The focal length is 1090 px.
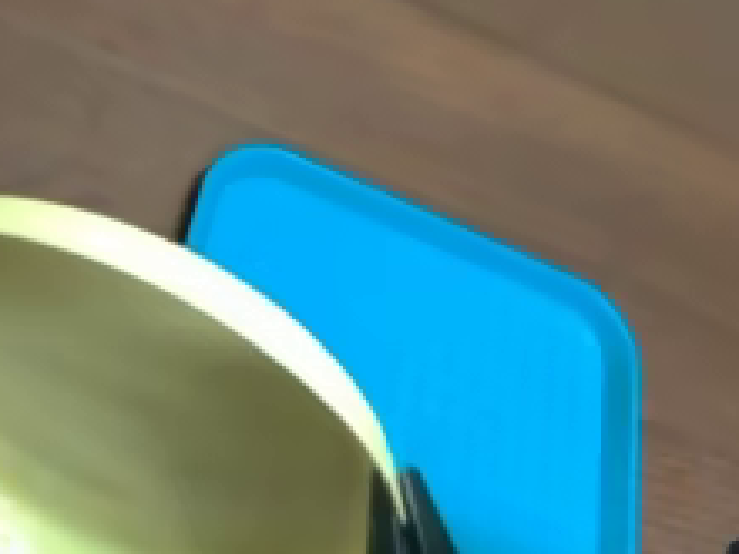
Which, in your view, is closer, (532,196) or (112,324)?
(112,324)

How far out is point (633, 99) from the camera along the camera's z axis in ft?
2.846

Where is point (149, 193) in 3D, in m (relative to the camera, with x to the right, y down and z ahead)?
(-0.127, -0.048, 0.615)

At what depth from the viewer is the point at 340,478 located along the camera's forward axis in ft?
0.975

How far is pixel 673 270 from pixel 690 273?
15 mm

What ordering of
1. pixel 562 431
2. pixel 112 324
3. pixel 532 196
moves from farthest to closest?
pixel 532 196
pixel 562 431
pixel 112 324

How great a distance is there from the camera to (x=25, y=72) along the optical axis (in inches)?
23.78

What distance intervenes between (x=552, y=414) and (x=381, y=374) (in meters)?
0.119

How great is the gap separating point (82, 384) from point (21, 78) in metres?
0.355

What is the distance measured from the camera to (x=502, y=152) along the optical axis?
77.4 centimetres

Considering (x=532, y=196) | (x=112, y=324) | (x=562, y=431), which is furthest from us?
(x=532, y=196)

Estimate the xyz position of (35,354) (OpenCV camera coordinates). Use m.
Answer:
(-0.093, 0.022, 0.295)

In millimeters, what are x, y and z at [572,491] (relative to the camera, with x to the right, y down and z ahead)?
(115, 125, 681)

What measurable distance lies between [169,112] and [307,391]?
0.411 m

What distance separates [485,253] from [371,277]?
0.273 feet

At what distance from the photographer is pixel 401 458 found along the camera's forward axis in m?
0.629

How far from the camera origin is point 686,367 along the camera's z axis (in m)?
0.776

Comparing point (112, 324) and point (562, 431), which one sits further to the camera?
point (562, 431)

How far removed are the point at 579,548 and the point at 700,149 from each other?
357 millimetres

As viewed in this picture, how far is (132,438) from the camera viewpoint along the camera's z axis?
31.2 centimetres

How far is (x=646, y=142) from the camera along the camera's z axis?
854mm

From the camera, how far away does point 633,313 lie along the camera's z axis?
77.2cm

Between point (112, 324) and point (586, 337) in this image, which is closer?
point (112, 324)
